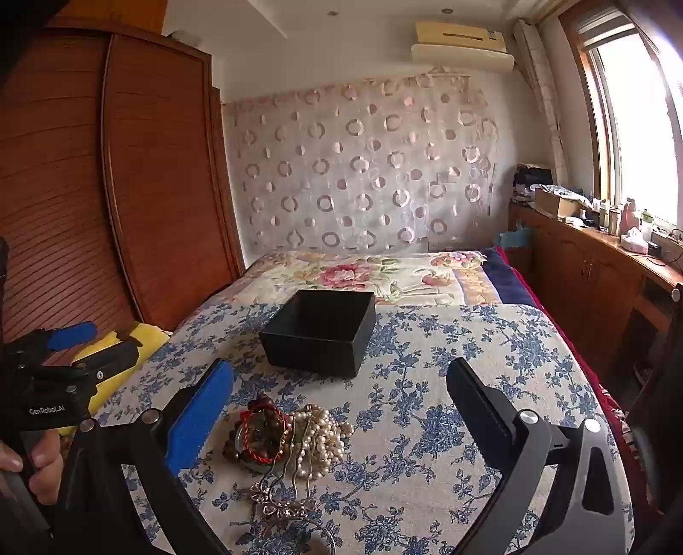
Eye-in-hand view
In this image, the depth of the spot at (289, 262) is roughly 1.5 metres.
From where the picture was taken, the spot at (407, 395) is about 0.3 metres away.
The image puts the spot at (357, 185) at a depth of 2.0 metres.
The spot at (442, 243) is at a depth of 2.1 metres.
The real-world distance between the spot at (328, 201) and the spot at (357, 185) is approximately 0.3 metres.
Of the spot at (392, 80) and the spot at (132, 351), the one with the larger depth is the spot at (392, 80).
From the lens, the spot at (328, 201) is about 2.1 metres away.
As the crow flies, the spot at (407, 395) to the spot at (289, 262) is 1.3 metres.
